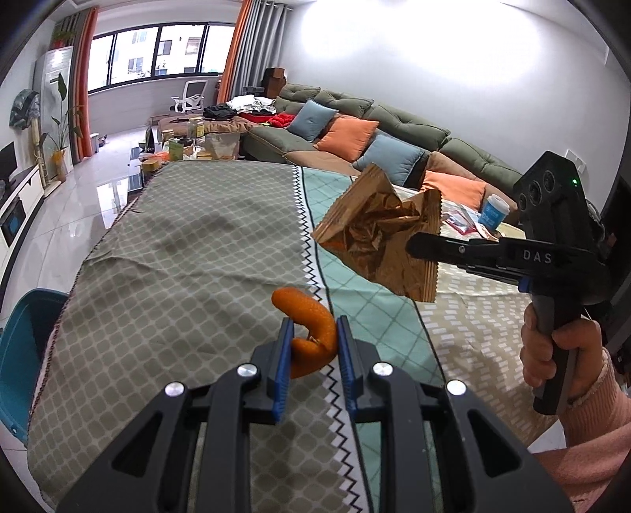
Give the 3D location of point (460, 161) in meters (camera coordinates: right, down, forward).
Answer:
(0.934, -0.663, 1.284)

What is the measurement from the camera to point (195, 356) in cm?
12.6

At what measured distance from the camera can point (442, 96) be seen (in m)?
1.39

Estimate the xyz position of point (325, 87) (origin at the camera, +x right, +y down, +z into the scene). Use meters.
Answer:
(0.104, -2.021, 2.268)

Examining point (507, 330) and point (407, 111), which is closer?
point (507, 330)

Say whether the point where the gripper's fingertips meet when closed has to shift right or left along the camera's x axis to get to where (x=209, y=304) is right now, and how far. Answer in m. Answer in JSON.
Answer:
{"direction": "left", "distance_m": 0.073}

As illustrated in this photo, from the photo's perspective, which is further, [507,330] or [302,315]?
[507,330]

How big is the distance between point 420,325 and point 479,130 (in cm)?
183.1

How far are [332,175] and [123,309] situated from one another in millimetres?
340

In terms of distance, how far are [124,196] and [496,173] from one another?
8.730ft

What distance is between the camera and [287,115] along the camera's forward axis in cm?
221.5

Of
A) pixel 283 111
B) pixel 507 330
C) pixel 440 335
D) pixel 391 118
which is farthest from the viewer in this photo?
pixel 283 111

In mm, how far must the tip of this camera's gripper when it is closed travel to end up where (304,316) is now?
15

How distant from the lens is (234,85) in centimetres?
260.5

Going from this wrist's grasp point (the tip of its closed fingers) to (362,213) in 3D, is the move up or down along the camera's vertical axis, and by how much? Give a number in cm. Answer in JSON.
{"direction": "up", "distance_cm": 6.6}

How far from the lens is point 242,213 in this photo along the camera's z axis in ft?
0.80

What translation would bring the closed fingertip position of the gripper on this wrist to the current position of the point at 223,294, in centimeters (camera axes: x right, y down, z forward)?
(-6.6, -1.2, 3.1)

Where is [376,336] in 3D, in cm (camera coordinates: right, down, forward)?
(4.6, 5.6, 17.6)

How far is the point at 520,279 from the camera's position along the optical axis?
14.1cm

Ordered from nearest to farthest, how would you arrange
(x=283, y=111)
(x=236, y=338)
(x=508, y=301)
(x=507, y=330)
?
(x=236, y=338), (x=507, y=330), (x=508, y=301), (x=283, y=111)

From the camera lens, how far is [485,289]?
0.26 m

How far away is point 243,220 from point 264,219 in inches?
0.87

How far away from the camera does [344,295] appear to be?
19.9cm

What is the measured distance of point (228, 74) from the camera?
7.998 ft

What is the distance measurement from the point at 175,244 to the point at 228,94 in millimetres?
3621

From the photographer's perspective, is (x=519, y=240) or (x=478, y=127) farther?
(x=478, y=127)
